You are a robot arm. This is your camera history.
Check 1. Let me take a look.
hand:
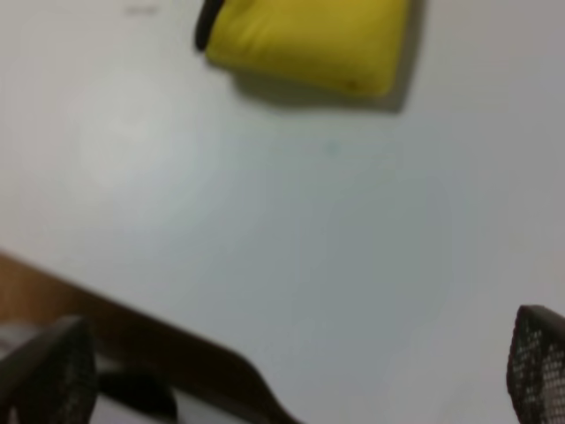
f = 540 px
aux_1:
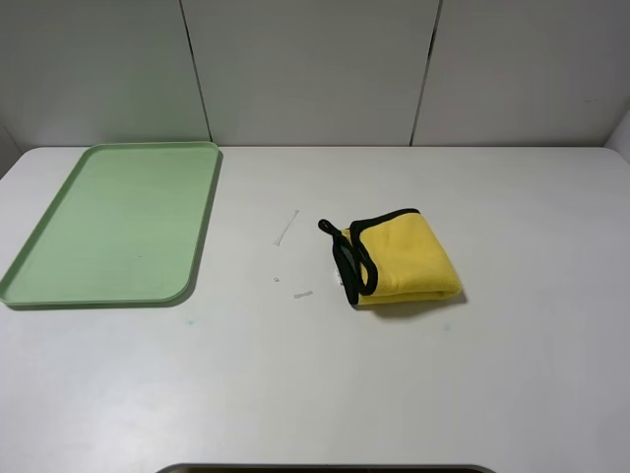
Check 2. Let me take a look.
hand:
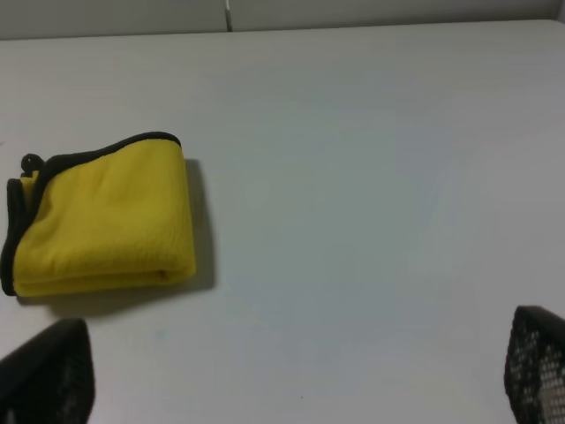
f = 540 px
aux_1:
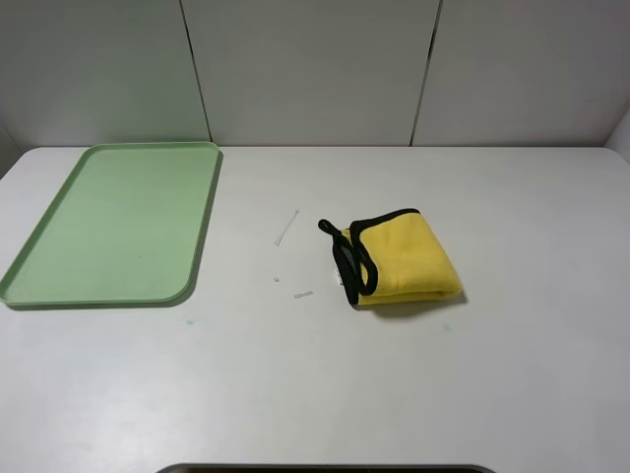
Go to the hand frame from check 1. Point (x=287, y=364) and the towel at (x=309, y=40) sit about 9.1 inches from each other.
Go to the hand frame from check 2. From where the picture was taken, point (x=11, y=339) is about 16.6 inches away.
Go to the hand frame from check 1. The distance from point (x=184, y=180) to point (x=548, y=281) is 10.6 inches.
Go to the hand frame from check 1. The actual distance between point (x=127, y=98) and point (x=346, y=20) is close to 7.2 inches.
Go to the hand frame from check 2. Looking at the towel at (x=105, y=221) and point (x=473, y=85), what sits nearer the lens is the towel at (x=105, y=221).
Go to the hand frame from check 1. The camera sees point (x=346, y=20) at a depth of 15.0 inches.
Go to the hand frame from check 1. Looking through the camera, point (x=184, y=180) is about 16.3 inches away.
